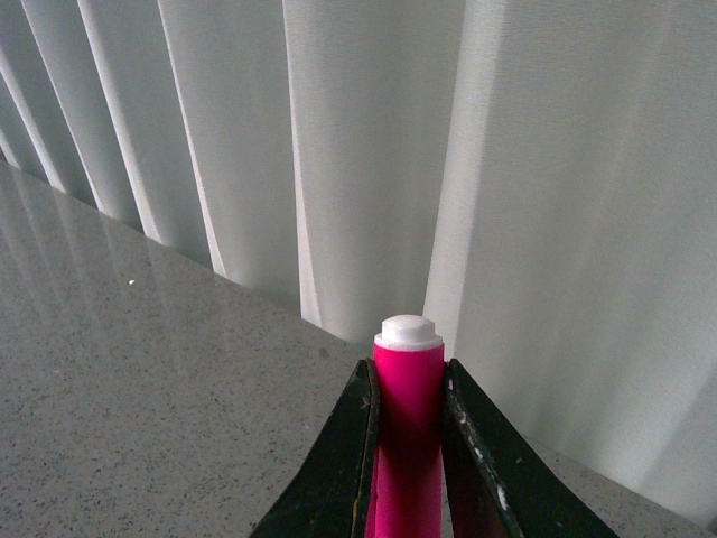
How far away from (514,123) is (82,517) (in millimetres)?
361

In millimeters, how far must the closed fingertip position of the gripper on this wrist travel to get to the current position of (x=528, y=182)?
203

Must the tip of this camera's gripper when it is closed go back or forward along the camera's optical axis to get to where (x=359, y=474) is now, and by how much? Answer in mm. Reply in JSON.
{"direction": "back", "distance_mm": 35}

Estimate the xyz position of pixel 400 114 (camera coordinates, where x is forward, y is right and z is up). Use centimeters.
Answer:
(31.6, 2.9, 11.3)

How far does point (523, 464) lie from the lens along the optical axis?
67 mm

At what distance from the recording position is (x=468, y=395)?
0.084 meters

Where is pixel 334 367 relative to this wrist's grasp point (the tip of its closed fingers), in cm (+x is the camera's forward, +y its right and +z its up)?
(30.9, -3.0, -6.2)

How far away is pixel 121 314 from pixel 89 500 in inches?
8.54

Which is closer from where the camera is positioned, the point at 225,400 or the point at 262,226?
the point at 225,400

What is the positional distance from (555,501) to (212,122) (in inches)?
16.52

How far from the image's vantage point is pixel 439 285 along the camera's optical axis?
323 mm

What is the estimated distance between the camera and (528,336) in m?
0.342

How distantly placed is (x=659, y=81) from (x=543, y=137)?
68mm

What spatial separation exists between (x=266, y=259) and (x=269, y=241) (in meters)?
0.024

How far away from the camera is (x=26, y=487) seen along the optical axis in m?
0.307

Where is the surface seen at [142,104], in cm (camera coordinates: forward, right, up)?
(46.9, -22.9, 18.0)

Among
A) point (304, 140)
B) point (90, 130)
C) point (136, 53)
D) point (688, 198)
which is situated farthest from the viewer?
point (90, 130)

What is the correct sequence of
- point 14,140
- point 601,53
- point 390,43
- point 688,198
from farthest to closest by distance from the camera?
1. point 14,140
2. point 390,43
3. point 688,198
4. point 601,53

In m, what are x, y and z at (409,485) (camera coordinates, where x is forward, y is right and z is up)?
(0.091, 0.010, -0.043)

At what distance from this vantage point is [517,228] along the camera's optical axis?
282 millimetres

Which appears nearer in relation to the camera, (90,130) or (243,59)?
(243,59)

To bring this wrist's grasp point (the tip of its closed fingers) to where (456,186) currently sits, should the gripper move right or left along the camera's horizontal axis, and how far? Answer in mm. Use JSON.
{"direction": "right", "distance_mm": 51}

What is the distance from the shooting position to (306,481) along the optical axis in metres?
0.064

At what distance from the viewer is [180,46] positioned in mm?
375

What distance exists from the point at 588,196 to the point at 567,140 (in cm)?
4.5

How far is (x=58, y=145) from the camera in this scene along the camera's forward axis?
0.657 metres

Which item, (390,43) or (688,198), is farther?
(390,43)
